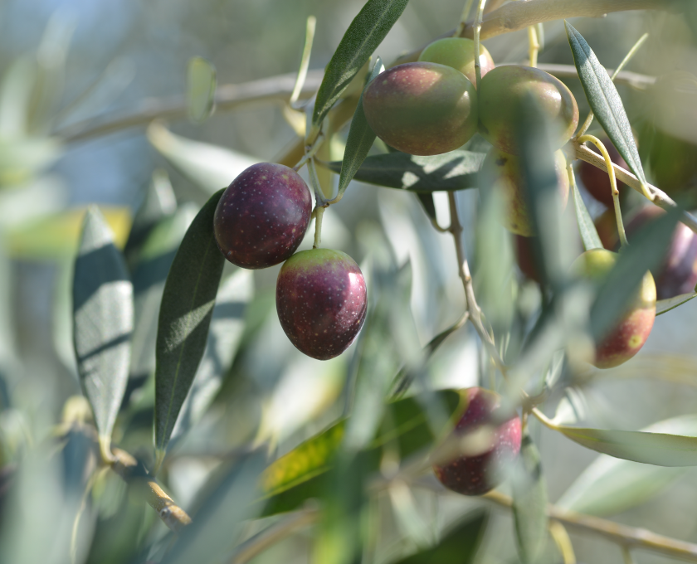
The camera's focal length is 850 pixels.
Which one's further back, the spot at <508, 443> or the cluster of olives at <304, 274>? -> spot at <508, 443>
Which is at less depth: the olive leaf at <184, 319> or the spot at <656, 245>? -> spot at <656, 245>
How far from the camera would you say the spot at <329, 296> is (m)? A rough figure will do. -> 0.14
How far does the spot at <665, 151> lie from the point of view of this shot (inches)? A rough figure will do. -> 7
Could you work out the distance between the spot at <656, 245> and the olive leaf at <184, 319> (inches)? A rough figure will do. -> 3
